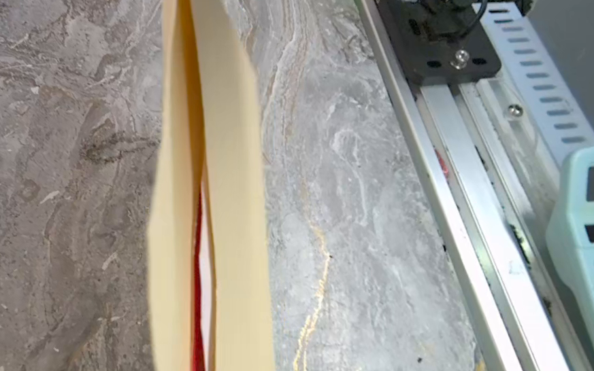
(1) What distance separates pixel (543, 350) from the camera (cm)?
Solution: Pixel (543, 350) sits 29.0 cm from the camera.
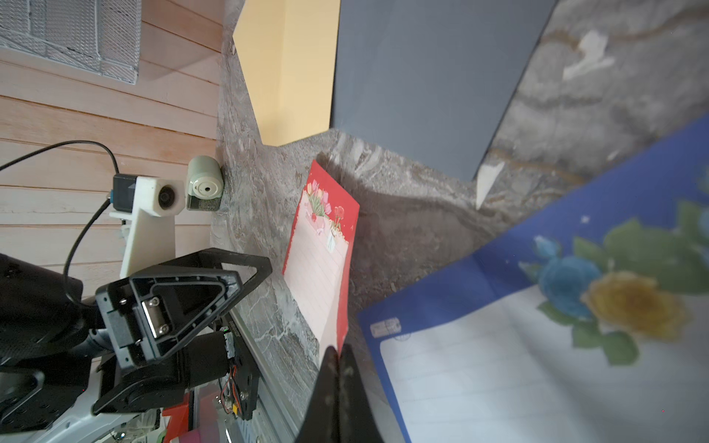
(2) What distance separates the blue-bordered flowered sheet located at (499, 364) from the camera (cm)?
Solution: The blue-bordered flowered sheet located at (499, 364) sits 10.4 cm from the camera.
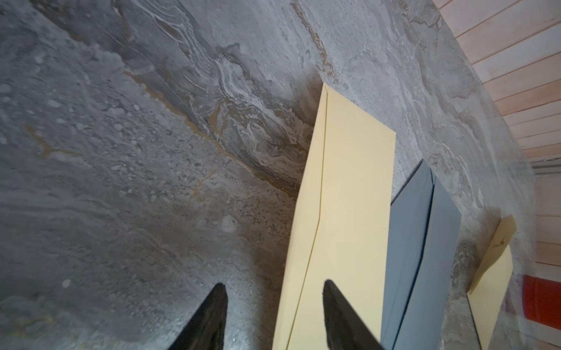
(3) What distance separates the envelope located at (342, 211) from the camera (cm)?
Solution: The envelope located at (342, 211) sits 17.1 cm from the camera.
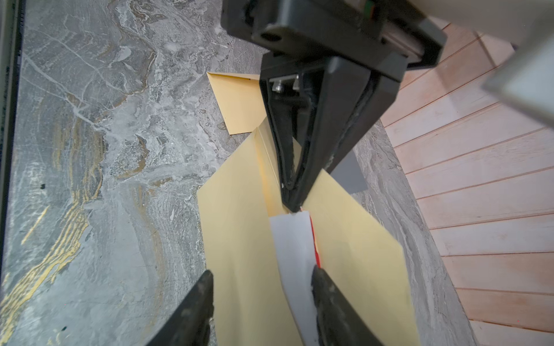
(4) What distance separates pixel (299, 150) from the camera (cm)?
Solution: Pixel (299, 150) sits 12.6 cm from the camera.
